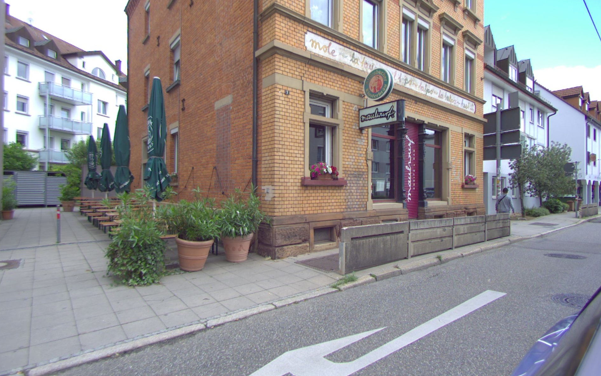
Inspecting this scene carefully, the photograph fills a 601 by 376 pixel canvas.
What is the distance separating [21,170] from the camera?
63.4 feet

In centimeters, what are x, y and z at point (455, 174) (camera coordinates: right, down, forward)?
(592, -52, 1207)

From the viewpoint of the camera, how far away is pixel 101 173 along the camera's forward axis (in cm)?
1201

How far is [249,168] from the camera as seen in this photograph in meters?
7.52

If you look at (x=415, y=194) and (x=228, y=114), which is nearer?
(x=228, y=114)

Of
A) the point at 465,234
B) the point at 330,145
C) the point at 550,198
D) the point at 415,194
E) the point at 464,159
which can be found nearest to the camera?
the point at 330,145

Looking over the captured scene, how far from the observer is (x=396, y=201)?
986cm

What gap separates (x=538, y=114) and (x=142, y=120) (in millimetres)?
28790

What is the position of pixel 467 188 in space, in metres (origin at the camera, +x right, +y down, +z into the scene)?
(6.70, 0.02, 12.71)

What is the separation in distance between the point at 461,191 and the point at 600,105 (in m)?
42.1

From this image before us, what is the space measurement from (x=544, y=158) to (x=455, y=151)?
14.5 m

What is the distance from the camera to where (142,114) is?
1557 centimetres

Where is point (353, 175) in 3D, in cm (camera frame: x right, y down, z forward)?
(139, -32, 825)

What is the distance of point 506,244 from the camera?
31.5 ft

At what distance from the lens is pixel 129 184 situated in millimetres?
9528

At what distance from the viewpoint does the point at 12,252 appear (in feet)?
22.2

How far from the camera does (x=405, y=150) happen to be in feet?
33.6

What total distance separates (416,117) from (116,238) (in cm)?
904

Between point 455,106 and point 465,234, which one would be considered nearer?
point 465,234

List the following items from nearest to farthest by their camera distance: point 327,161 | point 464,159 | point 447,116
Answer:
1. point 327,161
2. point 447,116
3. point 464,159

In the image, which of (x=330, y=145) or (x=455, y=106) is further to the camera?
(x=455, y=106)

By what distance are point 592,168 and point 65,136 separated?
181 ft

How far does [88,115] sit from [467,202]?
128 ft
